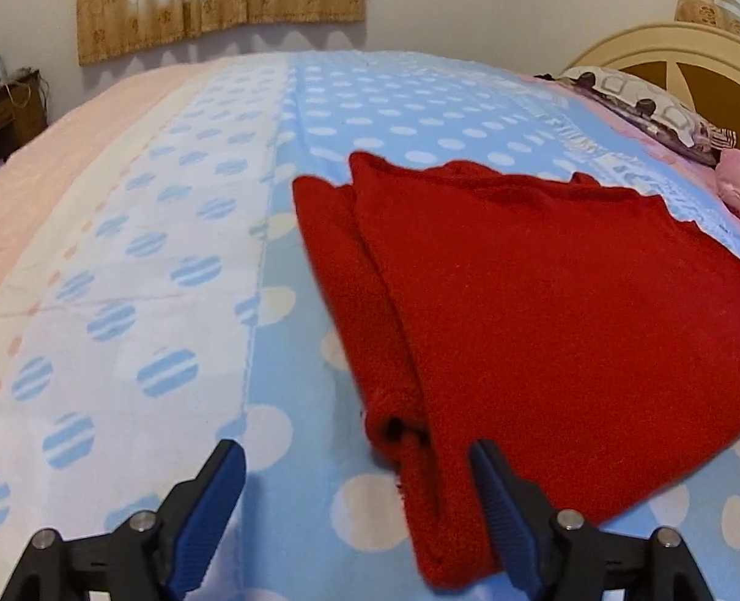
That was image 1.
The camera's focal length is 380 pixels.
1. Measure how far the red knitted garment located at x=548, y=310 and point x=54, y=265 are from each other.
about 301 mm
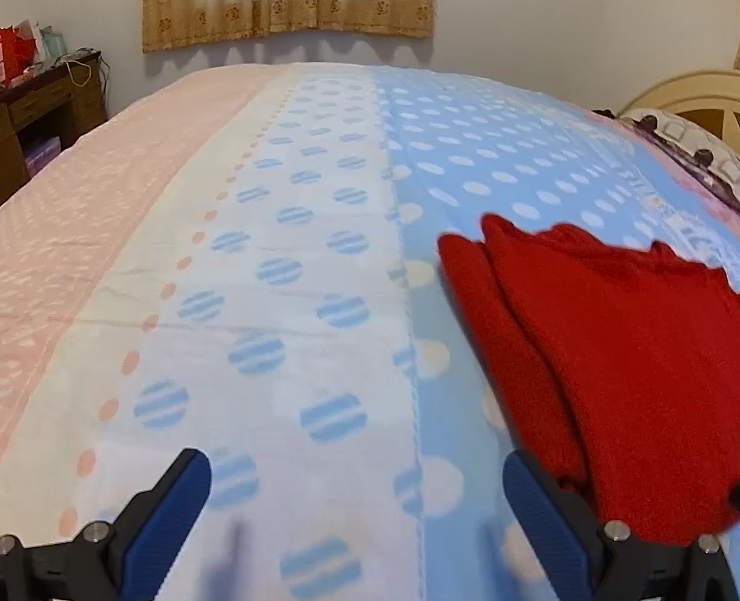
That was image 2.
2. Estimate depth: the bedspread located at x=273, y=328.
about 195 mm
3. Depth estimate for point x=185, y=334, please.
about 186 mm
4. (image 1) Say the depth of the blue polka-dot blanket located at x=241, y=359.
about 148 mm
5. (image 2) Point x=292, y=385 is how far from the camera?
about 169 mm
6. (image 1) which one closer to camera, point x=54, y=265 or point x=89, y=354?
point x=89, y=354
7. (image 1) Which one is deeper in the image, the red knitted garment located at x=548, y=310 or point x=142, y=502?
the red knitted garment located at x=548, y=310
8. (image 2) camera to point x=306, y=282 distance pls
about 224 mm
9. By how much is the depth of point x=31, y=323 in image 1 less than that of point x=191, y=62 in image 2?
1345 mm
